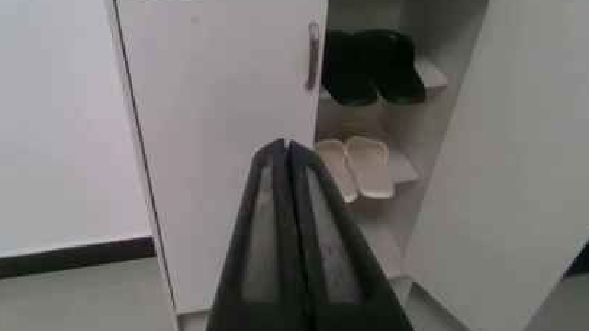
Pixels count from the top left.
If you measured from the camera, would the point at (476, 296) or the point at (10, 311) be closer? the point at (476, 296)
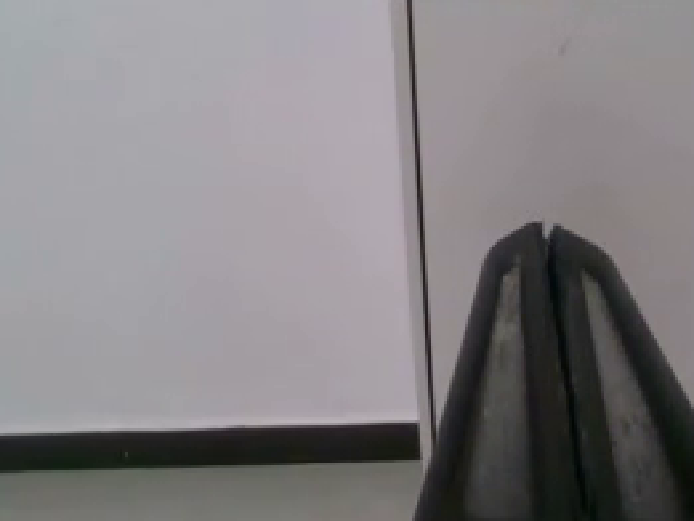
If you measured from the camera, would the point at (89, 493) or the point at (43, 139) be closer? the point at (43, 139)
